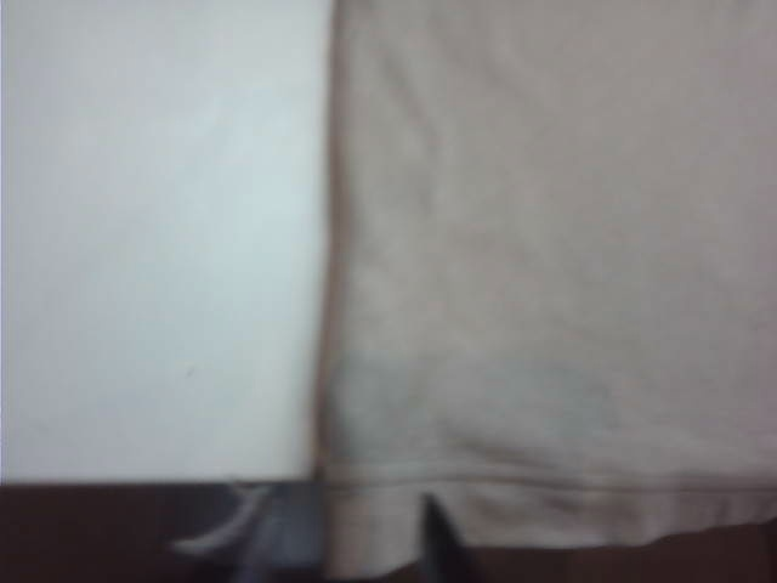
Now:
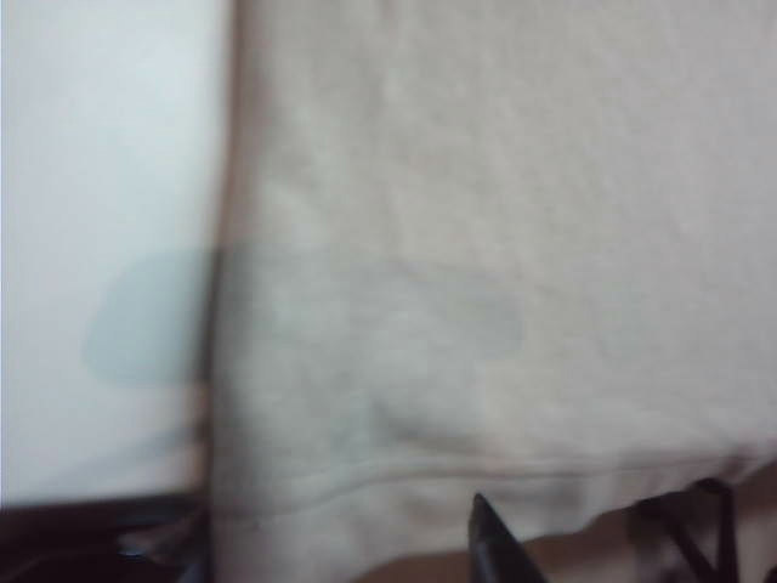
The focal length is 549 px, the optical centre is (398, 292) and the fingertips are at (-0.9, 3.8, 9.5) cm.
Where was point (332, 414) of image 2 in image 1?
[405, 424]
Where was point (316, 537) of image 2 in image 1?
[395, 508]
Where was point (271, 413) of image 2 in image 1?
[358, 421]
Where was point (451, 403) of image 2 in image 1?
[501, 424]
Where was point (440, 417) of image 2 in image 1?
[493, 434]
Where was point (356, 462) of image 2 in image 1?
[427, 460]
